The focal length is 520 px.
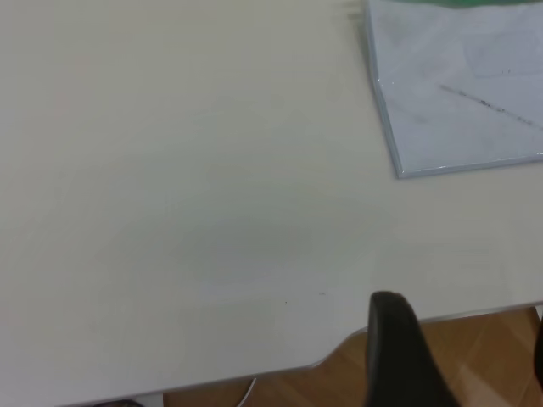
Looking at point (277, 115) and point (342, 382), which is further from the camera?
point (342, 382)

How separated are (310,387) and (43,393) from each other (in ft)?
3.030

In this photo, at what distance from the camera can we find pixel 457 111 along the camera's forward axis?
563 millimetres

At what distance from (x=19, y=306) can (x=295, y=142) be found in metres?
0.301

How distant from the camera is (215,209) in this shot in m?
0.506

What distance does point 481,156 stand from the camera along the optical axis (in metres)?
0.542

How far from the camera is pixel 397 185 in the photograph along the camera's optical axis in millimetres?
526

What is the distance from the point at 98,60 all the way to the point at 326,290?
13.92 inches

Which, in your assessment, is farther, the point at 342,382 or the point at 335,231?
the point at 342,382

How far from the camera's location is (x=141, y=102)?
0.555 meters

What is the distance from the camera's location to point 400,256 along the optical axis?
0.493m

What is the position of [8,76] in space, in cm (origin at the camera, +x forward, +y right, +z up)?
(56.1, -28.8, 14.3)

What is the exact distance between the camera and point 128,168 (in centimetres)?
52.1

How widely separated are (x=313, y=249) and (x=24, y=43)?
0.396 meters

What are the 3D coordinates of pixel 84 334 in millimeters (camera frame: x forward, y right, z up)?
(450, -166, -107)

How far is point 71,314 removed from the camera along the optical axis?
1.500 feet

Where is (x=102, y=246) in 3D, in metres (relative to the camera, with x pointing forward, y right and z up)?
(0.485, -0.162, -0.034)

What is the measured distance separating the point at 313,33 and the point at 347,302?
0.322 meters

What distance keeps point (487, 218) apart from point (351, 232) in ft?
0.446

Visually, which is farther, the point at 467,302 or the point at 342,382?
the point at 342,382

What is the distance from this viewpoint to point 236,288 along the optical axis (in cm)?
47.3
